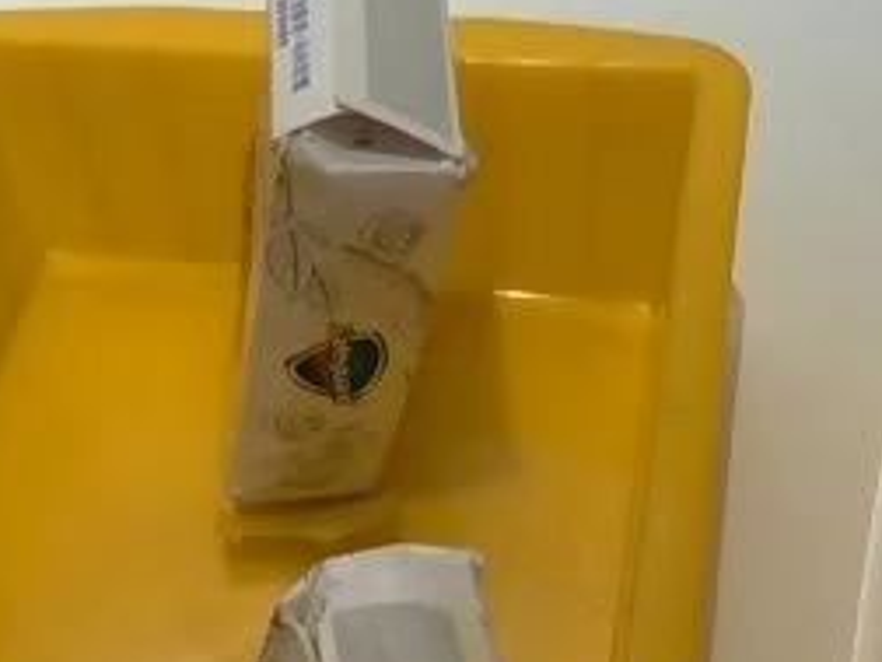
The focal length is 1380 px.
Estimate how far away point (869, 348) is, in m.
0.32
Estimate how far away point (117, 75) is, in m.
0.31
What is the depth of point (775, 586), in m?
0.29
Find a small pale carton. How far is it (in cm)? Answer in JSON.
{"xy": [362, 159], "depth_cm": 22.4}
